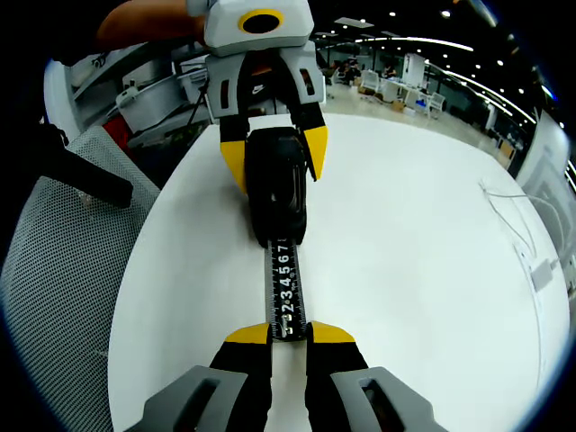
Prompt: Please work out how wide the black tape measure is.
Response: Approx. 2.4 cm.

